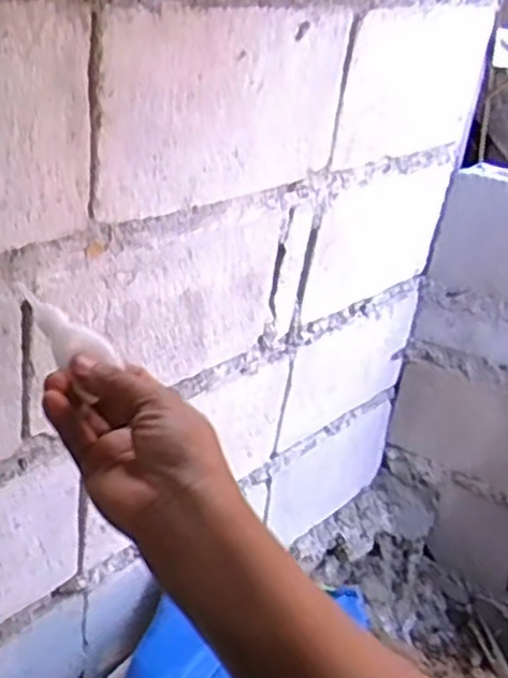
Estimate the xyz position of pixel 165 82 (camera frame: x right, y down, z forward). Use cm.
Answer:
(-8.5, -23.6, 74.4)

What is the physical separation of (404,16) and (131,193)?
49.8 cm

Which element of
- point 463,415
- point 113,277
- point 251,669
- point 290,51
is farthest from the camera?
point 463,415

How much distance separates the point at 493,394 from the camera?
138.5 cm

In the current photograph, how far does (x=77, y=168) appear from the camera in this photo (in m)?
0.693

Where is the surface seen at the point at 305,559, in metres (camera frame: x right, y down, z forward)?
(0.089, 0.393, 1.364)

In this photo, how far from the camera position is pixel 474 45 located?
1273 mm

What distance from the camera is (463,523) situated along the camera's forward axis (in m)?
1.471

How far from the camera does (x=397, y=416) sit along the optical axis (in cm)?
149.0

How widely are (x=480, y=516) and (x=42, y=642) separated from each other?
0.869 metres

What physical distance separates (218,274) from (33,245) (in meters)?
0.283

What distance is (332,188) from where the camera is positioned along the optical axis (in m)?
1.048

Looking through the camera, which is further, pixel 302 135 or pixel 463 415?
pixel 463 415

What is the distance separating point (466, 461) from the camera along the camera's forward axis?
1445mm

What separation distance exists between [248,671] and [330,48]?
0.758 meters

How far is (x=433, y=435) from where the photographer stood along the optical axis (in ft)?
4.812

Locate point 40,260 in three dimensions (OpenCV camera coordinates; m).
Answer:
(-0.192, -0.069, 0.683)

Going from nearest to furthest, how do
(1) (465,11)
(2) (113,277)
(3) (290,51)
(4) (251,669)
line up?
1. (4) (251,669)
2. (2) (113,277)
3. (3) (290,51)
4. (1) (465,11)

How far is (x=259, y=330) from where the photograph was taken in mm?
1030

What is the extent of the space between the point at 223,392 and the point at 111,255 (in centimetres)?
30.8

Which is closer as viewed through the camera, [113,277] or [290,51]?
[113,277]

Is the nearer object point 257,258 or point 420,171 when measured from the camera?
point 257,258

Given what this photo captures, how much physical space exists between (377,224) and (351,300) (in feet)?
0.388
